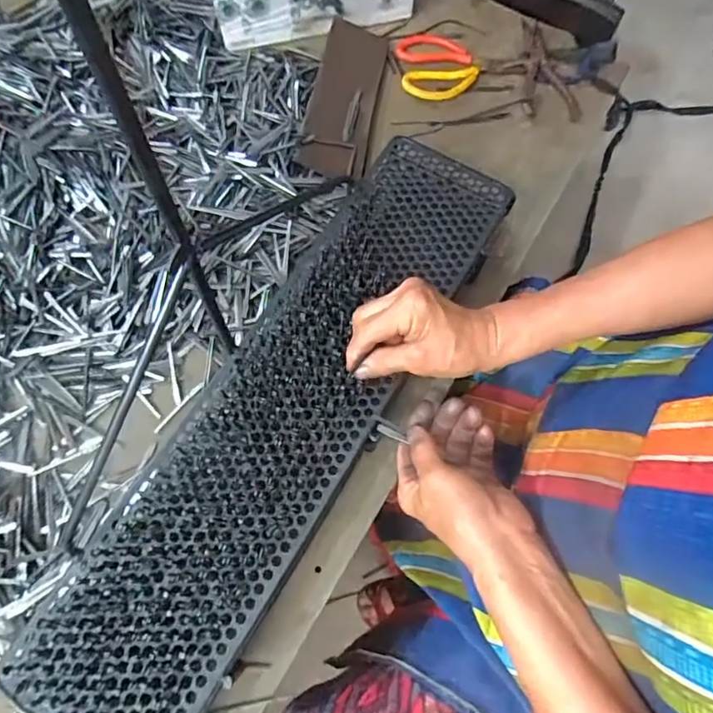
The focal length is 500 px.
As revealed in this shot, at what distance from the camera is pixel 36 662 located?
0.349 m

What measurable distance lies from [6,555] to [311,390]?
30.8cm

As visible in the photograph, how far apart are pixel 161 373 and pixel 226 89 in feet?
1.321

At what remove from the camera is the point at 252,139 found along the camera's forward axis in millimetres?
617

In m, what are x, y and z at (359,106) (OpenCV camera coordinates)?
(0.001, -0.323, 0.644)

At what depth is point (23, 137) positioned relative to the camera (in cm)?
61.5

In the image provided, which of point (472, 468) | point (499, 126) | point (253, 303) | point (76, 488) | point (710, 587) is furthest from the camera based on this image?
point (499, 126)

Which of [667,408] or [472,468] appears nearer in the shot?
[667,408]

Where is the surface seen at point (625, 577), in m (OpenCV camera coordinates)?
(0.147, 0.121, 0.284)

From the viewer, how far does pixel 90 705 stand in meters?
0.339

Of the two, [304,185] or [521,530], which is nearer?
[521,530]

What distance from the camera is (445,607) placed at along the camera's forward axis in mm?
445

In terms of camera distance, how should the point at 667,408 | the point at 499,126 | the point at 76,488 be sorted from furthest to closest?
the point at 499,126
the point at 76,488
the point at 667,408

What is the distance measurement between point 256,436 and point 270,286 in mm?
192

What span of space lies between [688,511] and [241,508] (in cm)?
29.8

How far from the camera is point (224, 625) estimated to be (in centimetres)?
36.9

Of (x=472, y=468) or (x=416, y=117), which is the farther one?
(x=416, y=117)

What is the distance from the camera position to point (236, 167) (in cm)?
58.8

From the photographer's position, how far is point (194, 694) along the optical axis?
13.84 inches

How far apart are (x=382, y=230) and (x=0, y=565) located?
47.0 centimetres

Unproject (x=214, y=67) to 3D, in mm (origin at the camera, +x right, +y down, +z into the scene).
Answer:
(-200, -403, 683)

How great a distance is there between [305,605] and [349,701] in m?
0.083

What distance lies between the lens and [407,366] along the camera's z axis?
1.273 feet
